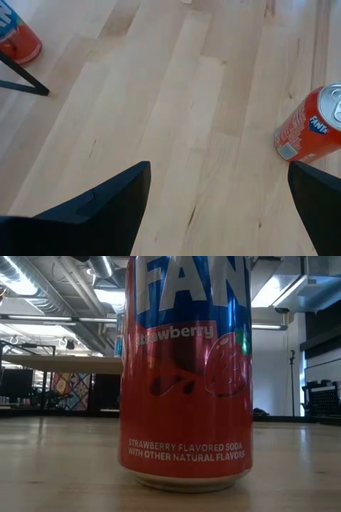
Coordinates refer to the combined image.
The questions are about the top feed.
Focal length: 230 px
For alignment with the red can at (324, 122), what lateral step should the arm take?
11.2 cm to the right, approximately.
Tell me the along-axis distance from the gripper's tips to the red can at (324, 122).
It's 11.1 cm.
